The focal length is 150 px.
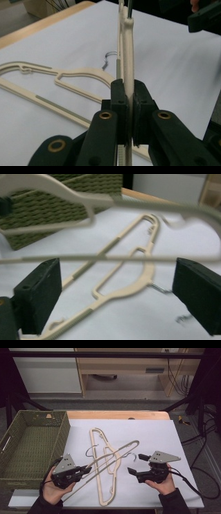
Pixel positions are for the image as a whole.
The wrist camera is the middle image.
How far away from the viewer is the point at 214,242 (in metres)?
0.339

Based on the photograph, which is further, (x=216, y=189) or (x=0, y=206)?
(x=216, y=189)

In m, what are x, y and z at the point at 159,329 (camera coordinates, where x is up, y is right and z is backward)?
(-0.102, 0.069, -0.212)

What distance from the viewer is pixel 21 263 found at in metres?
0.331

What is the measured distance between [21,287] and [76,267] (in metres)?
0.251

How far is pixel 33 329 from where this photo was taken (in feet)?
0.217

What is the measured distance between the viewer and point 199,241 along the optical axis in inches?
13.55

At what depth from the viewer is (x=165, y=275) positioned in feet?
0.921

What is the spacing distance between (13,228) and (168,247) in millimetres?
358

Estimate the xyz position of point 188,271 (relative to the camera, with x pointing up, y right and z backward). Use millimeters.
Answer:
(-8, 44, -87)

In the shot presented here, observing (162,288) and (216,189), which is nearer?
(162,288)

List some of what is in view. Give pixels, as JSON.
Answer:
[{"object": "raised hanger", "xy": [103, 202]}]

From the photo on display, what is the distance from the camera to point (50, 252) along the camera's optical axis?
35.4cm

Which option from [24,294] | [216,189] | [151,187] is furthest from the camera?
[151,187]

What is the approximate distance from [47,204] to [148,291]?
0.306 meters

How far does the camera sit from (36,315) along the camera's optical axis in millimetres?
66

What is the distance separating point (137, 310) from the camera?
234 millimetres

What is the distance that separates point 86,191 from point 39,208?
0.138m
